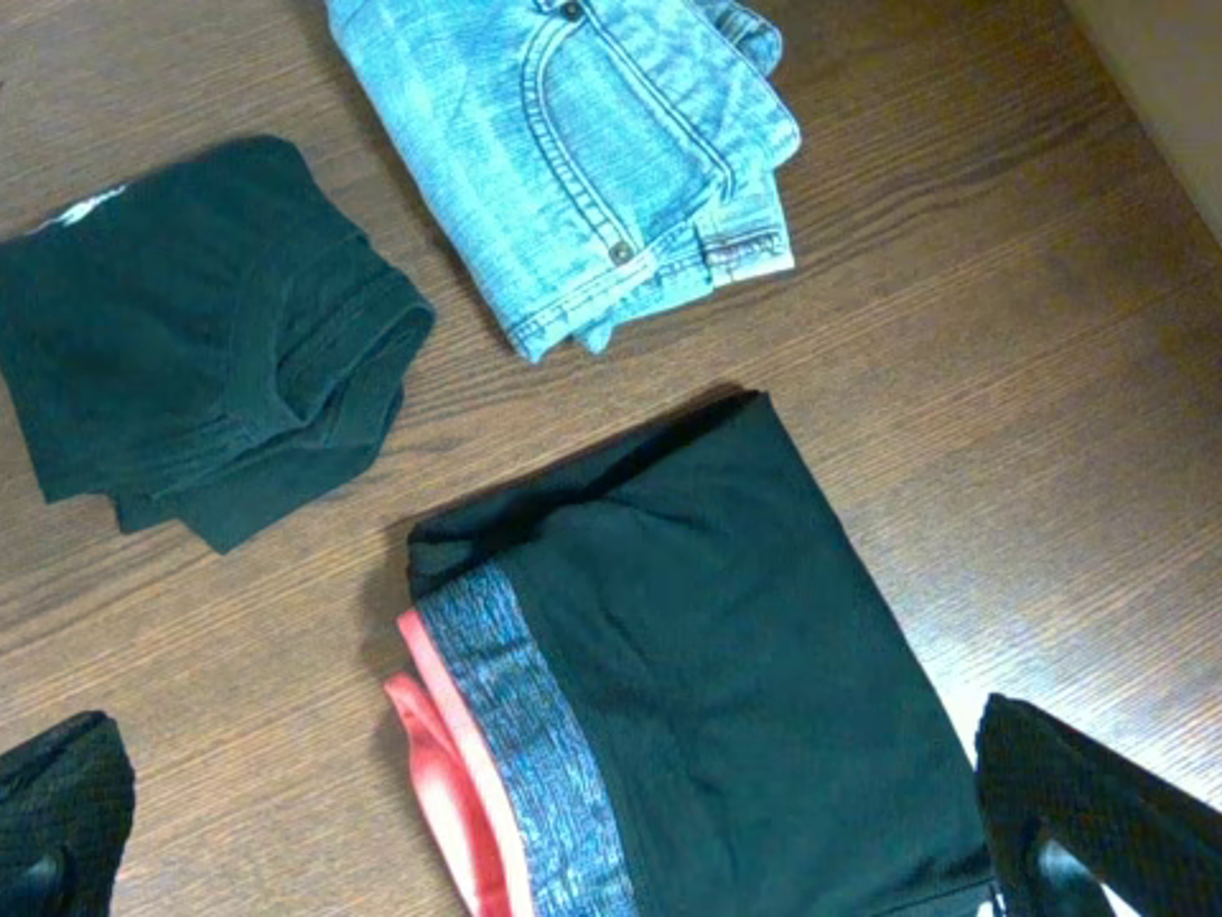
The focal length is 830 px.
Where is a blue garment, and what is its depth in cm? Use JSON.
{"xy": [591, 126], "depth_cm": 35.1}
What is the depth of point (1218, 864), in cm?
6.0
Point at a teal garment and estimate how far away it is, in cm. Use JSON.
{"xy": [207, 327], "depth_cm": 33.7}
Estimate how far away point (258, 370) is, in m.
0.33
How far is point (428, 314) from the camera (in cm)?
36.1
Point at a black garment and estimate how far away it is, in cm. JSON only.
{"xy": [711, 622], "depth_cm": 33.7}
